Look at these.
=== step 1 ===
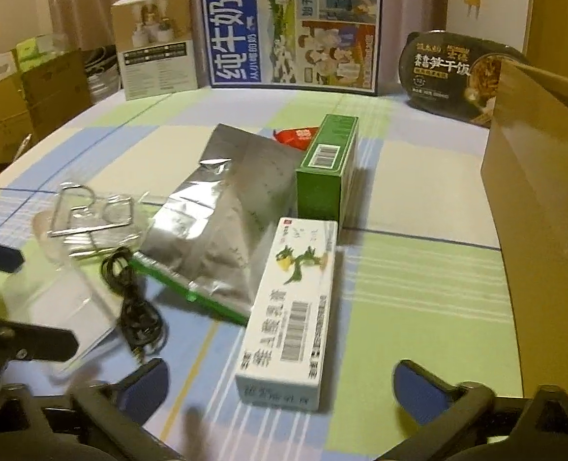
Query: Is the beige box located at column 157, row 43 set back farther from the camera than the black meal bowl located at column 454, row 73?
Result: Yes
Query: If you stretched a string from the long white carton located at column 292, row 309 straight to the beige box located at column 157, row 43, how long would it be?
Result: It comes to 54.5 cm.
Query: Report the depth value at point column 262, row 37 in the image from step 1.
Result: Point column 262, row 37 in the image from step 1 sits about 52.7 cm away.
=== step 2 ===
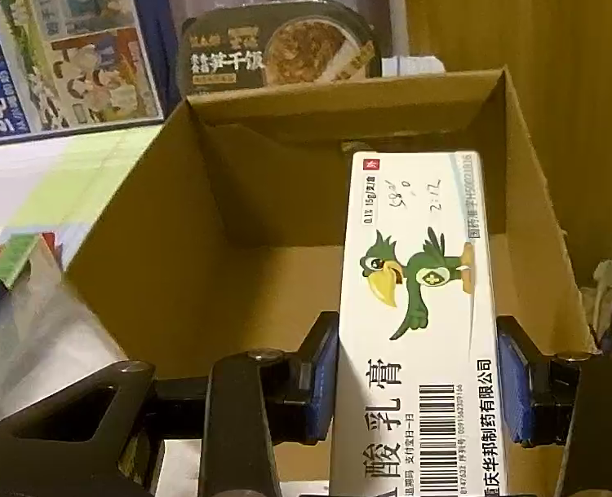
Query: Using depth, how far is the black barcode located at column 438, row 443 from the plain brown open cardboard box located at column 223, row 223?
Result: Approximately 34.9 cm.
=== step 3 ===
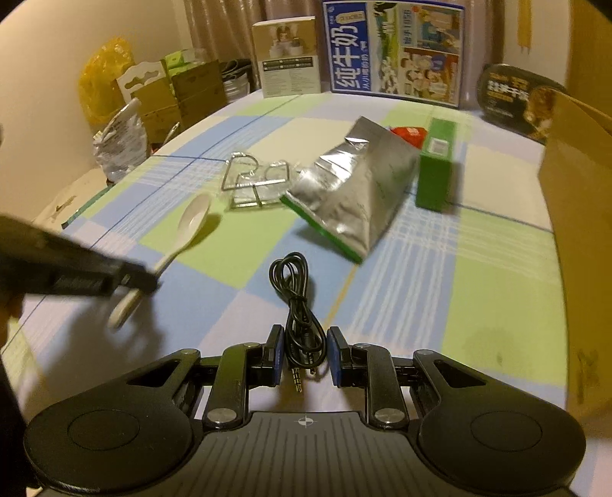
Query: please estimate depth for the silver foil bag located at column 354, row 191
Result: Looks like 22.3 cm.
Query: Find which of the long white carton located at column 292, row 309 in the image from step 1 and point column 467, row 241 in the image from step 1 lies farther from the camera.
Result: Point column 467, row 241 in the image from step 1, by depth.
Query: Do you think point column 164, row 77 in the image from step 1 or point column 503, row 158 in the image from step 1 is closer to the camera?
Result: I'd say point column 503, row 158 in the image from step 1.
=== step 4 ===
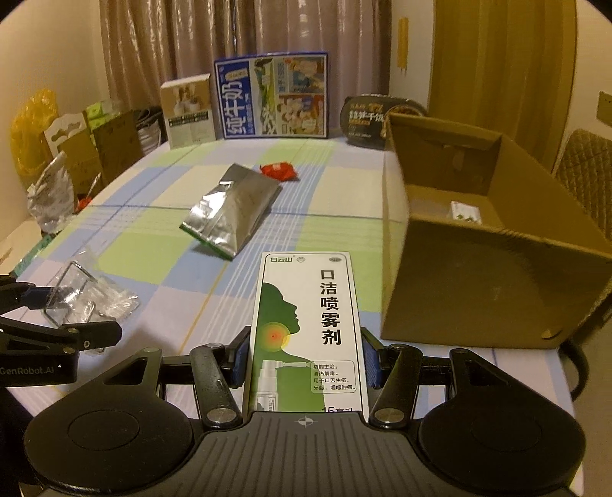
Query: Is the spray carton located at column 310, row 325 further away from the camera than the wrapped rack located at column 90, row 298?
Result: No
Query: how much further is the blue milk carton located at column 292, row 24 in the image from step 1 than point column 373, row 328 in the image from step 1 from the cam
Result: Roughly 30.0 cm.
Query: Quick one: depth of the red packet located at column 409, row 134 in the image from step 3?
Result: I'd say 32.2 cm.
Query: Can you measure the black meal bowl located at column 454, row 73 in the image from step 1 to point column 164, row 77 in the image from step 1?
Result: Around 46.0 cm, point to point.
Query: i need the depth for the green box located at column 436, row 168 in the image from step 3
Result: The depth is 22.2 cm.
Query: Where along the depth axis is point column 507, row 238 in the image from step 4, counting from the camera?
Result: 15.4 cm or so.
